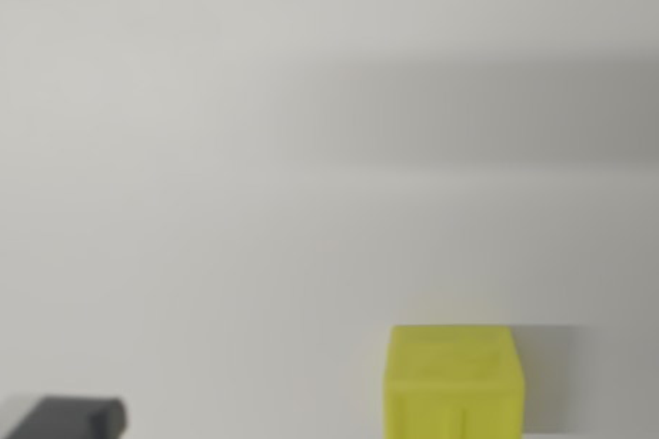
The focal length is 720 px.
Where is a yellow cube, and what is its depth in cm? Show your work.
Pixel: (453, 378)
Edges: (385, 416), (522, 416)
Apparent span = 522 − 385 = 137 px
True span ≈ 5.2 cm
Depth = focal length × true span / apparent span = 720 × 5.2 / 137 = 27.3 cm
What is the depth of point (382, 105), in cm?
29.5
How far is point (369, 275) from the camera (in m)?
0.317
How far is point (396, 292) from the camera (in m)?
0.319
